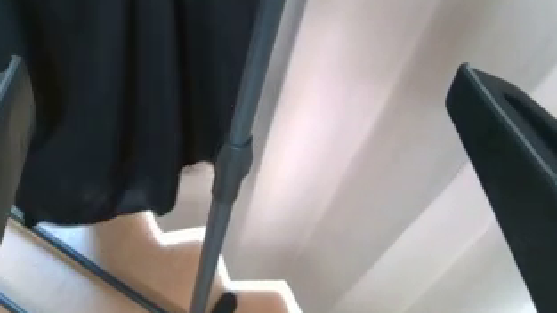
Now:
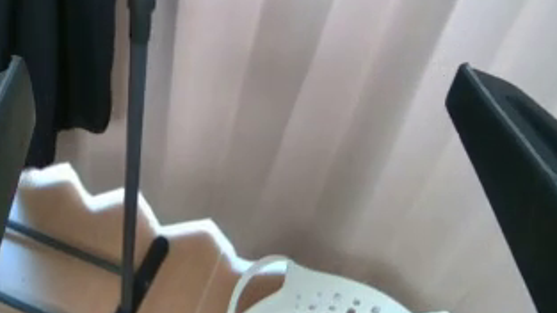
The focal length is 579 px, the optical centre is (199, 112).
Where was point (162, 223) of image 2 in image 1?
[233, 277]
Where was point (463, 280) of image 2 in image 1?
out of view
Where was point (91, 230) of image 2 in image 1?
[156, 271]
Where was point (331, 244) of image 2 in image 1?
out of view
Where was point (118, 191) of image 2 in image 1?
[191, 231]
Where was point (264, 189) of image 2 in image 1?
[351, 282]
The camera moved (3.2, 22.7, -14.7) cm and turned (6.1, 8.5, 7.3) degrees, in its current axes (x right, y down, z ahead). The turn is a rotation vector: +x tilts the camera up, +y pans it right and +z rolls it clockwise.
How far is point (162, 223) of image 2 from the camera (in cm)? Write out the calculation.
In image 1: (233, 277)
Lens distortion: small
Corrected for the turn = (233, 277) rotated by (-6.1, -8.5, -7.3) degrees = (172, 345)
Disparity in y = 345 − 223 = 122 px
Pixels from centre = 345 − 112 = 233 px
Depth = (focal length × move down − pixels from centre × move ahead) ÷ disparity = (579 × 22.7 − 233 × (-14.7)) ÷ 122 = (13143.3 − (-3425.1)) ÷ 122 = 16568.4 ÷ 122 = 135.8 cm
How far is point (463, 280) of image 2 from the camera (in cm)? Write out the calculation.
In image 1: out of view, so can't triangulate
Depth by eye ≈ 113.5 cm
